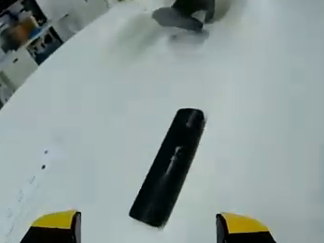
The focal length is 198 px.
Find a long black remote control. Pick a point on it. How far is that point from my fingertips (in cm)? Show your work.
Where the fingertips would meet: at (147, 191), depth ≈ 12.4 cm
Long black remote control: at (168, 165), depth ≈ 21.4 cm
Ahead = object depth - fingertip depth = 21.4 - 12.4 = 9.0 cm
Right of the fingertips ≈ 2.1 cm
Down from the fingertips ≈ 0.6 cm
Distance = √(ahead² + right² + down²) = √(9.0² + 2.1² + 0.6²) = 9.3 cm
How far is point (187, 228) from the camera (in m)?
0.169
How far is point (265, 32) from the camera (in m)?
0.321
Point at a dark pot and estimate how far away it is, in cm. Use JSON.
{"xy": [196, 2], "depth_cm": 41.8}
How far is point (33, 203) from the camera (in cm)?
26.2
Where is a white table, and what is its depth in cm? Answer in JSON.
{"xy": [290, 108], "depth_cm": 20.4}
